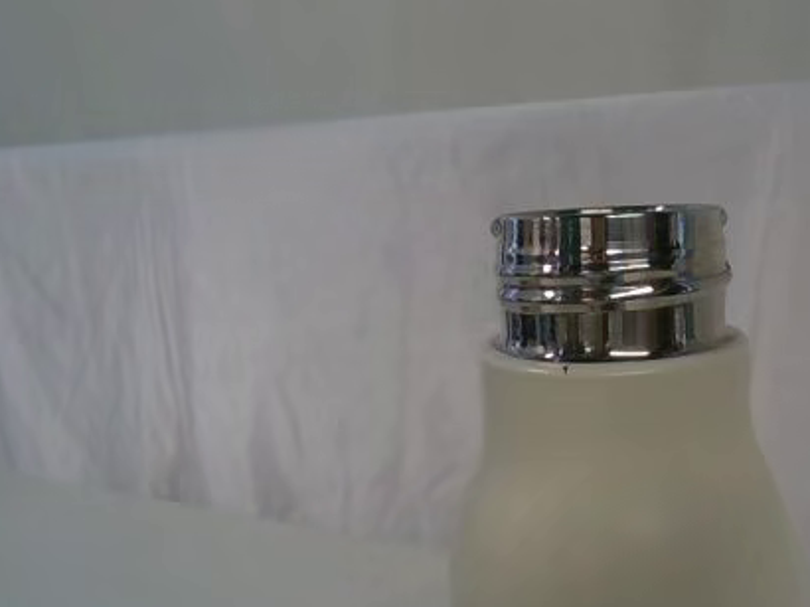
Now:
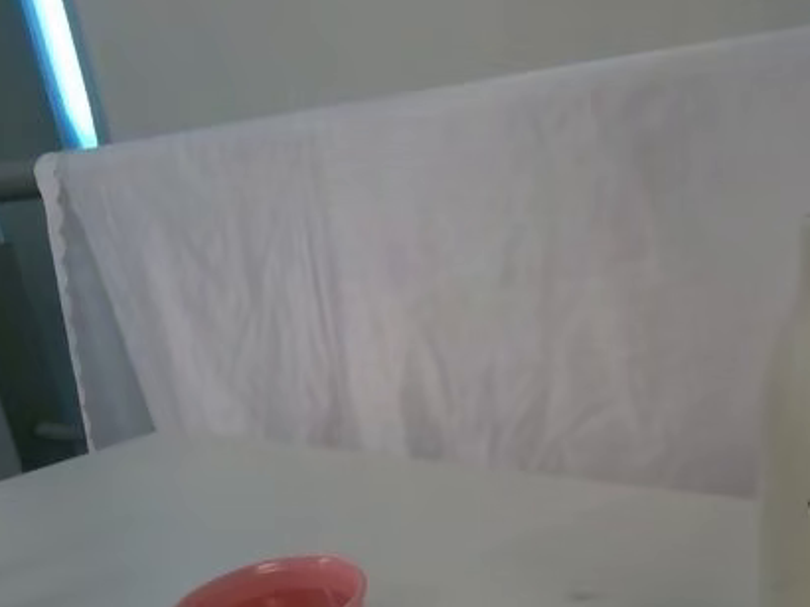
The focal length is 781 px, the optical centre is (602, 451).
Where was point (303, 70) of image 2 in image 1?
[173, 91]
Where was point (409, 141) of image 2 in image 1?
[262, 178]
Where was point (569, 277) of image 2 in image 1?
[426, 332]
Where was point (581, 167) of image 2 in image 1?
[439, 218]
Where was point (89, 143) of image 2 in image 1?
out of view
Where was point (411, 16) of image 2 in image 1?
[289, 46]
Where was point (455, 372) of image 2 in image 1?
[307, 425]
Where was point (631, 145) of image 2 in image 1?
[490, 199]
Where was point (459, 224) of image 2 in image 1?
[313, 269]
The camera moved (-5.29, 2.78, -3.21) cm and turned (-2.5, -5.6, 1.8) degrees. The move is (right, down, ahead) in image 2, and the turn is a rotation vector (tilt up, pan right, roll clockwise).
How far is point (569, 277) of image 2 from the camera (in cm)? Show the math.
Same point in image 1: (426, 332)
Lens distortion: small
With the camera's turn undone = (426, 332) rotated by (2.5, 5.6, -1.8) degrees = (500, 304)
Shift in x = 500 - 569 = -69 px
Pixels from centre = 500 - 602 = -102 px
Depth = (focal length * move right - pixels from centre * move ahead) / shift = (781 * (-5.29) - (-102) * (-3.21)) / (-69) = (-4131.49 - 327.42) / (-69) = -4458.91 / (-69) = 64.6 cm
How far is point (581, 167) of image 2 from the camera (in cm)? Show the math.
Same point in image 1: (439, 218)
Lens distortion: small
With the camera's turn undone = (439, 218) rotated by (2.5, 5.6, -1.8) degrees = (508, 188)
Shift in x = 508 - 581 = -73 px
Pixels from centre = 508 - 602 = -94 px
Depth = (focal length * move right - pixels from centre * move ahead) / shift = (781 * (-5.29) - (-94) * (-3.21)) / (-73) = (-4131.49 - 301.74) / (-73) = -4433.23 / (-73) = 60.7 cm
